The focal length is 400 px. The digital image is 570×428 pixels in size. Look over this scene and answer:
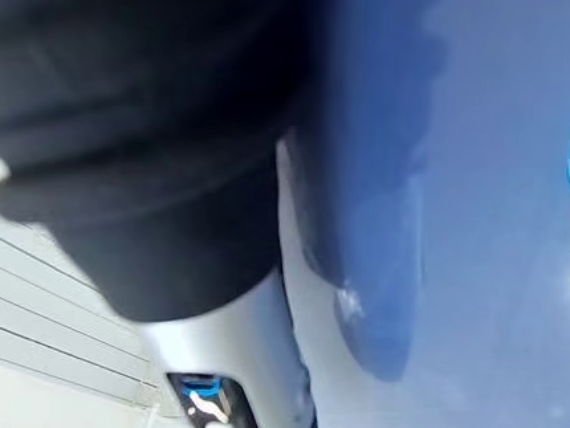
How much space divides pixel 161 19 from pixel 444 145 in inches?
3.42

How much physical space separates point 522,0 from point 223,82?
86 millimetres

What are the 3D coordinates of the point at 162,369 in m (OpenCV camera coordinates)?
(-0.045, 0.057, 0.145)

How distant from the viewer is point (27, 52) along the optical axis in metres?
0.064

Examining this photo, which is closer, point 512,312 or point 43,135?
point 43,135

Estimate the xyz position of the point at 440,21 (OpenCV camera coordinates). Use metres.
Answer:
(0.036, -0.044, 0.096)

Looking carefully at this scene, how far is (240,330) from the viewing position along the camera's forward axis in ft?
0.464

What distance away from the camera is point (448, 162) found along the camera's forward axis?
0.135 m

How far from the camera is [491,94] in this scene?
0.123 meters

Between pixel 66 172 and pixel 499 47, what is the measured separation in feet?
0.339

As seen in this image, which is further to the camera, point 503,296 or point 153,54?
point 503,296

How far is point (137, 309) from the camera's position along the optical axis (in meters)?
0.112

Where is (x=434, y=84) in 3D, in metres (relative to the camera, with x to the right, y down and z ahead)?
(0.037, -0.032, 0.103)

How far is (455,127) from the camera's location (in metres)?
0.116

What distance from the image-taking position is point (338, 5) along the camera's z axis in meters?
0.100

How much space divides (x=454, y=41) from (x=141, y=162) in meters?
0.076

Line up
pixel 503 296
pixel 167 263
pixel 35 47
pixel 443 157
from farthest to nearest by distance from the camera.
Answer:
pixel 503 296 > pixel 443 157 > pixel 167 263 > pixel 35 47

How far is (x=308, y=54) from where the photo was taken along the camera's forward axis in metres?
0.101

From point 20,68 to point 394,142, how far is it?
0.085 m

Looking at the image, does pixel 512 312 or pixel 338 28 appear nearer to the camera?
pixel 338 28

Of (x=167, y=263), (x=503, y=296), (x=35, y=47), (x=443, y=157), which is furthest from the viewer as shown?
(x=503, y=296)

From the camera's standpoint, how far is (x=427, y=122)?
0.354 feet
